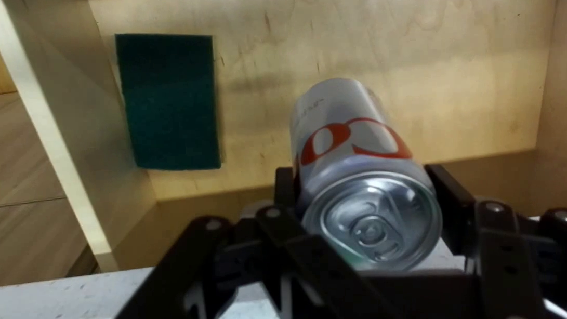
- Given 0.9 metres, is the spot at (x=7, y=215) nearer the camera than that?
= yes
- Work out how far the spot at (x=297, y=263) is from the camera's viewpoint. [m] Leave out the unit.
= 0.093
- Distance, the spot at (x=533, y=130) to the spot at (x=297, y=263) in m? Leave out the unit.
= 0.315
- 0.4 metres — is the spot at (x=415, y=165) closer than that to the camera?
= yes
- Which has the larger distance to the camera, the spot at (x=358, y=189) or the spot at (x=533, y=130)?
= spot at (x=533, y=130)
